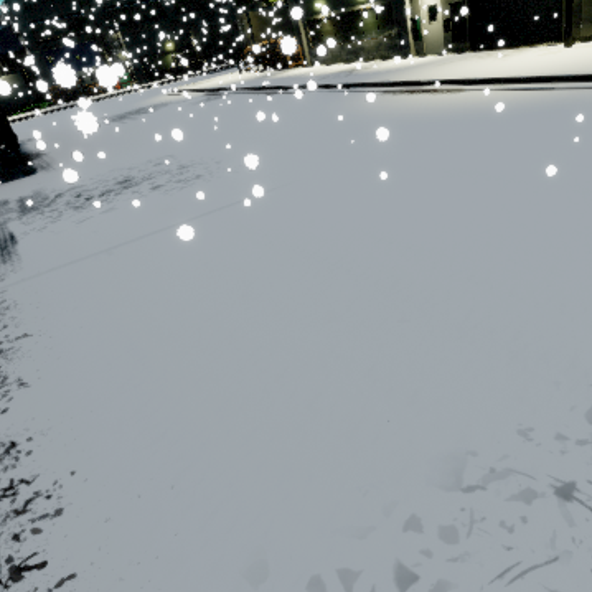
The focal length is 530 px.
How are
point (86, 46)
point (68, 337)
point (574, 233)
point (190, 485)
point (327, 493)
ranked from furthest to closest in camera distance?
point (86, 46)
point (68, 337)
point (574, 233)
point (190, 485)
point (327, 493)

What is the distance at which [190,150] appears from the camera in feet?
62.2

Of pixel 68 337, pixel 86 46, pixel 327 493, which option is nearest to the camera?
pixel 327 493

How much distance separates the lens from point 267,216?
10.2 meters

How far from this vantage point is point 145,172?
17.2 m

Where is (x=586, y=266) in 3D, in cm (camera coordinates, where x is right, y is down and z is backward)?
(324, -33, -564)

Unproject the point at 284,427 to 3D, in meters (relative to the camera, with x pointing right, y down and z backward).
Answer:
(-0.09, 1.15, -4.46)

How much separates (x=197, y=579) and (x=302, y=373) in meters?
2.26

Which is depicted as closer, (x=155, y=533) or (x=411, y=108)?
(x=155, y=533)

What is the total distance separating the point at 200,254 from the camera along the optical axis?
362 inches

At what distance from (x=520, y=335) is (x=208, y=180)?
10.8 m

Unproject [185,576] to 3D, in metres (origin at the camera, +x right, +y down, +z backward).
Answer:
(-0.72, 1.84, -3.32)

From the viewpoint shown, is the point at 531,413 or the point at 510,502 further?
the point at 531,413

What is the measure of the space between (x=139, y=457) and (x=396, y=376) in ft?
7.77

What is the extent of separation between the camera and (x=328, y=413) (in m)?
4.47

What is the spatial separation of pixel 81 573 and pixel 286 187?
30.6 feet

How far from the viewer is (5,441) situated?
17.8ft

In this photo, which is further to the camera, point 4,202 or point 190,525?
point 4,202

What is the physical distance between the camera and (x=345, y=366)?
5.06 metres

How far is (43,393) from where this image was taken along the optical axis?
20.2 ft

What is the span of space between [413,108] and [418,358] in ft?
45.4

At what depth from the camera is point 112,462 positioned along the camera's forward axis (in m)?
4.64

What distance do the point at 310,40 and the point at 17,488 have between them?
37426 mm
